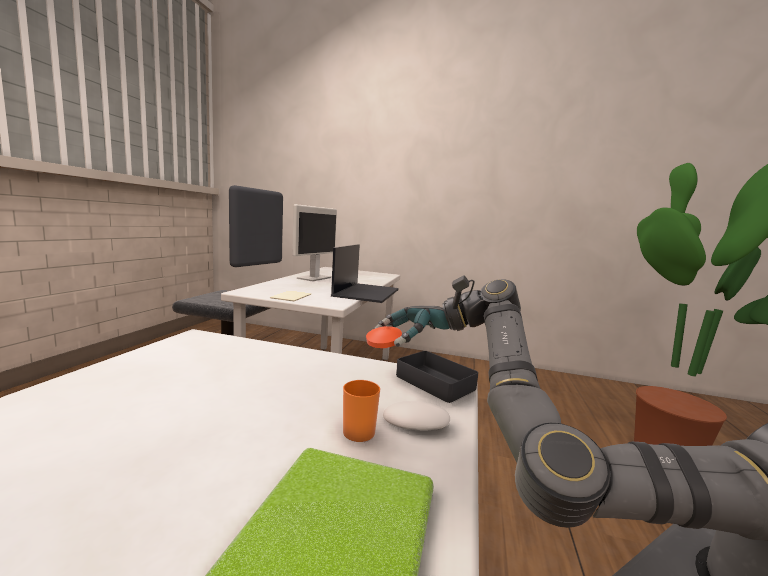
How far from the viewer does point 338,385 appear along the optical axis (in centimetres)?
86.9

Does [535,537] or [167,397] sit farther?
[535,537]

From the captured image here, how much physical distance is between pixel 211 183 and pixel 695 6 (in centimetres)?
410.8

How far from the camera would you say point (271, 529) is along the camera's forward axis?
1.416 ft

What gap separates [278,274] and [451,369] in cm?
295.9

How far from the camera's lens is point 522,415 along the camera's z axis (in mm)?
439

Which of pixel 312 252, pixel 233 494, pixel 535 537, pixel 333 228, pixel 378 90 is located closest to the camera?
pixel 233 494

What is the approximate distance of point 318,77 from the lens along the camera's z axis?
3178 mm

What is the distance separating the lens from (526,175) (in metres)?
2.886

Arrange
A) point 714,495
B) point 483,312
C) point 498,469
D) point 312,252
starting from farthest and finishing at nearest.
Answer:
1. point 312,252
2. point 498,469
3. point 483,312
4. point 714,495

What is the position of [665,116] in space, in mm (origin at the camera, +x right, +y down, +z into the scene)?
(2065, -1258, 2593)

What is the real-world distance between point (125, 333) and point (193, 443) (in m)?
2.892

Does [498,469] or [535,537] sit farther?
[498,469]

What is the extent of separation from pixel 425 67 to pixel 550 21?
0.970 metres

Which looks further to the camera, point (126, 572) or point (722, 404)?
point (722, 404)

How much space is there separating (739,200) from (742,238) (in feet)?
0.776

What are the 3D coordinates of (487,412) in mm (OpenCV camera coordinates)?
(675, 812, 2305)

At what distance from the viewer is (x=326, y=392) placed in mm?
830

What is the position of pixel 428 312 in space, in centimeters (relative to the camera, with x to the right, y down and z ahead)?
(8.5, 4.7, 67.2)

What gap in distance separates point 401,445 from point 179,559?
1.192 feet

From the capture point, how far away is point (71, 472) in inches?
20.94

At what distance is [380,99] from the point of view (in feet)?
10.090

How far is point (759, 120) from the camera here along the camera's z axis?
8.085ft
